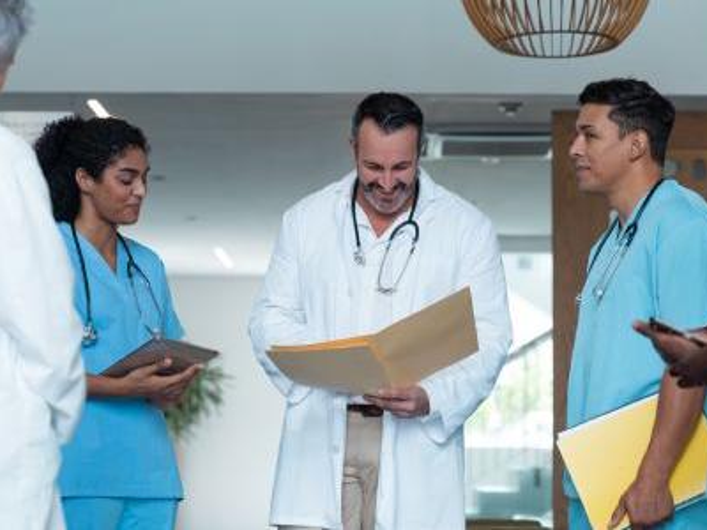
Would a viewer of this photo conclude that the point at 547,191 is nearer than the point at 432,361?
No

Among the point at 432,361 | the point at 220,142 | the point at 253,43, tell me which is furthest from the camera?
the point at 220,142

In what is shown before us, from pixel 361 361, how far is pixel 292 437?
41 centimetres

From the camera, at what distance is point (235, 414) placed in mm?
14375

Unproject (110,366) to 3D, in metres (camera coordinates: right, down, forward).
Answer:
(-0.46, 0.19, 3.06)

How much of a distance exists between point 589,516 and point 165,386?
0.88 m

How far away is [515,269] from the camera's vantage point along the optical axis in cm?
1139

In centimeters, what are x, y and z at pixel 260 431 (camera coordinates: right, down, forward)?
(-83, 149, 1436)

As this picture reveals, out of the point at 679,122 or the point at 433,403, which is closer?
the point at 433,403

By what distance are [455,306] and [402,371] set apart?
17 centimetres

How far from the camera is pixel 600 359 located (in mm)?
2773

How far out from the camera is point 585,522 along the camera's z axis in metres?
2.88

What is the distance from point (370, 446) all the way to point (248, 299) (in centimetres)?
1153

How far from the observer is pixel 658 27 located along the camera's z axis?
5695 mm

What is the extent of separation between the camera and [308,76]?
5.79 metres

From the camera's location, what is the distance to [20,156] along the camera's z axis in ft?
7.26

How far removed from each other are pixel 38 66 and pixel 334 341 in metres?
3.31

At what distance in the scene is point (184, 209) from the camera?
1014 centimetres

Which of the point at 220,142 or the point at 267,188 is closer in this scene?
the point at 220,142

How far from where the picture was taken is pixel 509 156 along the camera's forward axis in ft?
25.7

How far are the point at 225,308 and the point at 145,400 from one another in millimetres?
11508

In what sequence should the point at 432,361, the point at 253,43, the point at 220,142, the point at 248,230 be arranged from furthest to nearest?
the point at 248,230 > the point at 220,142 > the point at 253,43 > the point at 432,361

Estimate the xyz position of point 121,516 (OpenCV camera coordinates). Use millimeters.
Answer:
(-443, 481, 3084)
